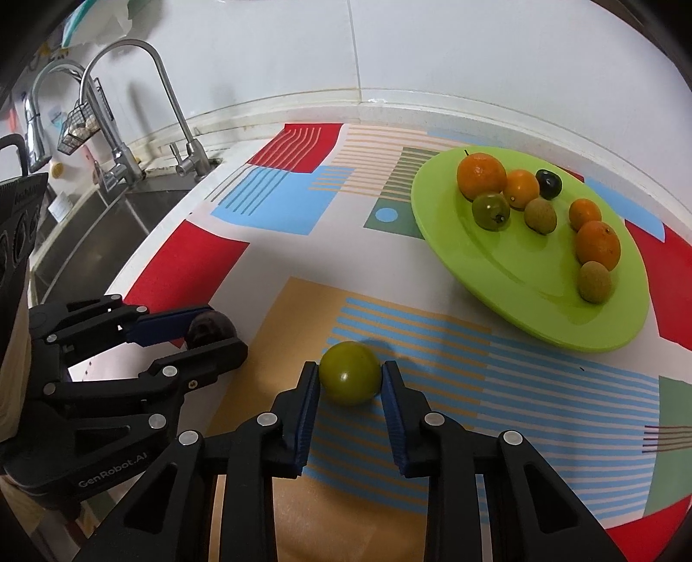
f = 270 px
From the image, the width of the green round fruit located at (350, 376) is estimated at 2.7 cm.
Between the colourful patterned mat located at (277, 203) and the dark brown fruit located at (208, 329), the object deeper in the scene is the colourful patterned mat.
Comparing the green round fruit located at (350, 376) and the green plate, the smaller distance from the camera belongs to the green round fruit.
